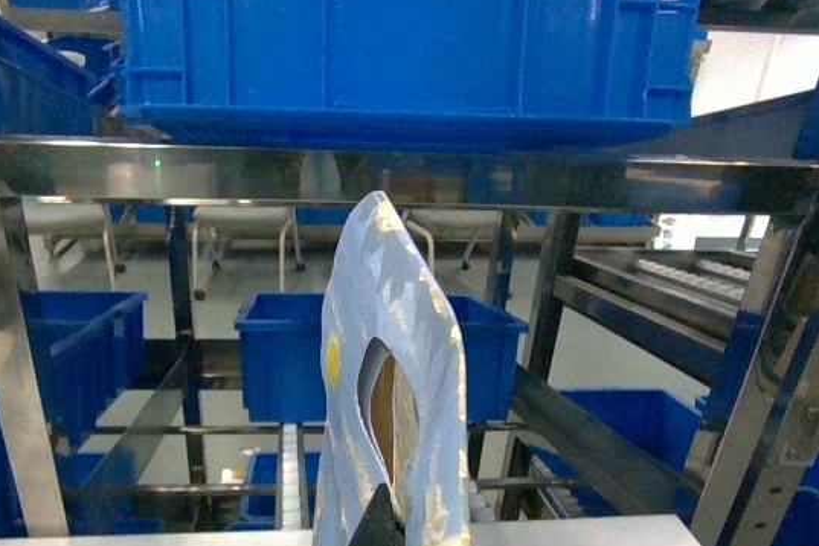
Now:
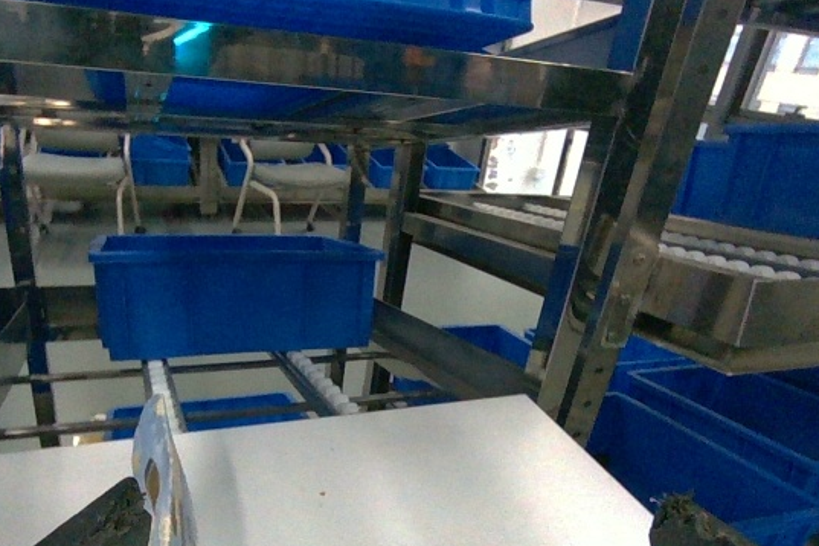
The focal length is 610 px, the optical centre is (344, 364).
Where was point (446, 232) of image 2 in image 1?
[601, 303]
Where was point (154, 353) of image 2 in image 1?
[291, 416]
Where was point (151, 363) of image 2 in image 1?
[287, 427]
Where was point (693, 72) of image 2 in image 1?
out of view
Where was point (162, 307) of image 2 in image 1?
[300, 373]
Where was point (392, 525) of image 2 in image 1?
out of view
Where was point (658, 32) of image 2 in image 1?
out of view
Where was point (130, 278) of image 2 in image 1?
[272, 345]
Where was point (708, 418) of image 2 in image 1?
out of view
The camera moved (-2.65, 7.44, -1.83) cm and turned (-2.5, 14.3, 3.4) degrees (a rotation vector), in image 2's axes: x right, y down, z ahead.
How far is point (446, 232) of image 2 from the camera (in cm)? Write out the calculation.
In image 1: (601, 303)
Lens distortion: small
Corrected for the turn = (601, 303) rotated by (2.5, -14.3, -3.4) degrees = (432, 271)
Disparity in y = 271 - 232 = 39 px
Pixels from centre = 271 - 364 = -93 px
Depth = (focal length * move down - pixels from centre * move ahead) / disparity = (610 * 7.44 - (-93) * (-1.83)) / 39 = (4538.4 - 170.19) / 39 = 4368.21 / 39 = 112.0 cm
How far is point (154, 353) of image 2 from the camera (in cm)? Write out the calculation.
In image 1: (291, 416)
Lens distortion: small
Corrected for the turn = (291, 416) rotated by (2.5, -14.3, -3.4) degrees = (134, 399)
Disparity in y = 399 - 353 = 46 px
Pixels from centre = 399 - 364 = 35 px
Depth = (focal length * move down - pixels from centre * move ahead) / disparity = (610 * 7.44 - 35 * (-1.83)) / 46 = (4538.4 - (-64.05)) / 46 = 4602.45 / 46 = 100.1 cm
